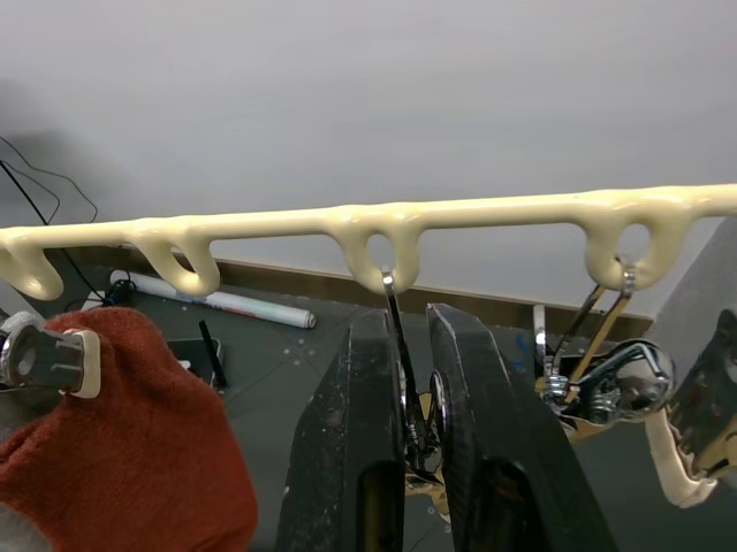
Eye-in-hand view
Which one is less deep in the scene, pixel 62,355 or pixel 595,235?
Pixel 595,235

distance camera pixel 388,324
About 0.090 meters

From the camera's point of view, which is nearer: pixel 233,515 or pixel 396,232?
Pixel 396,232

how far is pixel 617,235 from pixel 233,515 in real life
About 0.238 meters

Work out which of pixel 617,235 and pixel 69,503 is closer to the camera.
Pixel 617,235

